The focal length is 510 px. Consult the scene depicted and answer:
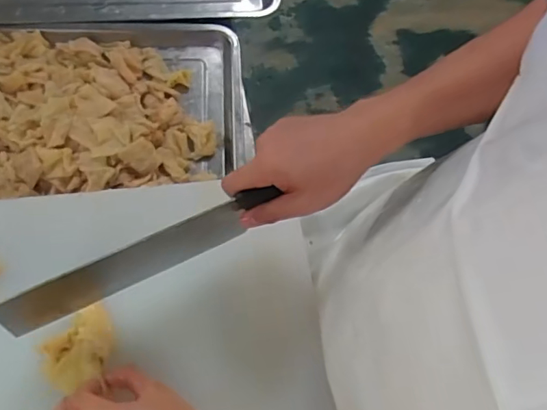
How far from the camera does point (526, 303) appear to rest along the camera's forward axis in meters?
0.23

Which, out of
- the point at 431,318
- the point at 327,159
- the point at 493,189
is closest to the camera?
the point at 493,189

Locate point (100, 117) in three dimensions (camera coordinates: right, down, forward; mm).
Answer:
(-212, -107, 587)

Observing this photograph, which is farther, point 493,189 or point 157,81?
point 157,81

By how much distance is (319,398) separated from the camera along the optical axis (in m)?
0.49

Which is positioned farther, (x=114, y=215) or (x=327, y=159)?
(x=114, y=215)

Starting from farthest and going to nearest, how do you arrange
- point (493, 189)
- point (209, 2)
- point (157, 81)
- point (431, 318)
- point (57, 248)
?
point (209, 2) → point (157, 81) → point (57, 248) → point (431, 318) → point (493, 189)

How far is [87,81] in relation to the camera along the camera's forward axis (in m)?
0.63

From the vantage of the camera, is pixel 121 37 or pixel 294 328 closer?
pixel 294 328

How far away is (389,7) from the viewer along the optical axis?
1.89 m

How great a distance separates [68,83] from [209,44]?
0.21 meters

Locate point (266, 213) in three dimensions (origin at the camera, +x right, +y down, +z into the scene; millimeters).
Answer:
(-8, 6, 424)

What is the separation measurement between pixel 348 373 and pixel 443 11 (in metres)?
1.79

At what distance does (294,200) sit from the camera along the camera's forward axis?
16.04 inches

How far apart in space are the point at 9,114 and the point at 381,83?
1357mm

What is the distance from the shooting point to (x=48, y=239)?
486 mm

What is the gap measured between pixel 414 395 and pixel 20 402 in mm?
338

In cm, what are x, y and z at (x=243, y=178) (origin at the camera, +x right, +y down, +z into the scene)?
(-2.6, -2.2, 40.5)

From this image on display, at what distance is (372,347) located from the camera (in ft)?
1.21

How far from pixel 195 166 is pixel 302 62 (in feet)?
3.89

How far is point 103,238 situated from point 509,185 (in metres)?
0.38

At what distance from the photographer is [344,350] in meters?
0.43

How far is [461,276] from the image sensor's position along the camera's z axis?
266 mm
